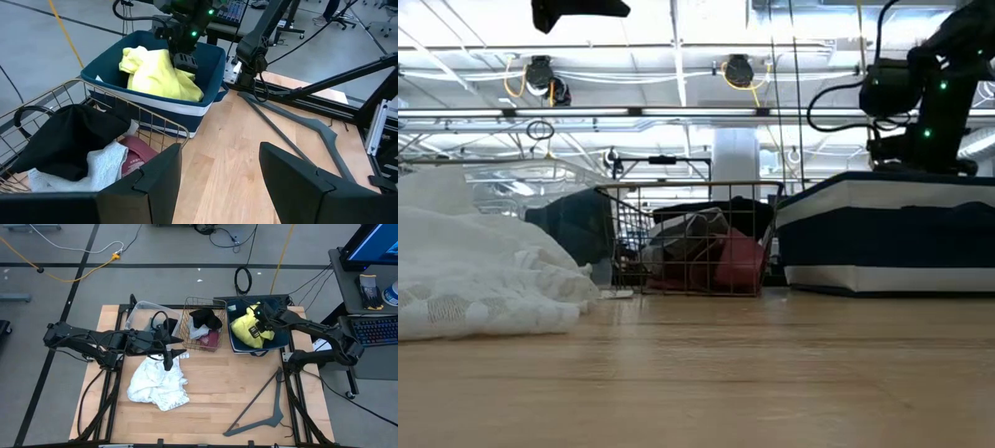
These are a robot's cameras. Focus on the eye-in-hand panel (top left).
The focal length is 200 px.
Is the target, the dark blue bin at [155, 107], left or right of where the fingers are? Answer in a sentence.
For alignment with the dark blue bin at [155, 107], the direction of travel is left.
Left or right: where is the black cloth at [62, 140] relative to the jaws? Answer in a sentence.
Measured against the claw, the black cloth at [62, 140] lies left.
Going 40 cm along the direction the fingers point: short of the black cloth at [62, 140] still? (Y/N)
N.
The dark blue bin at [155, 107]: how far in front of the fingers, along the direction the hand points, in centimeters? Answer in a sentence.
The forward distance from the fingertips along the gripper's axis to the dark blue bin at [155, 107] is 29 cm.
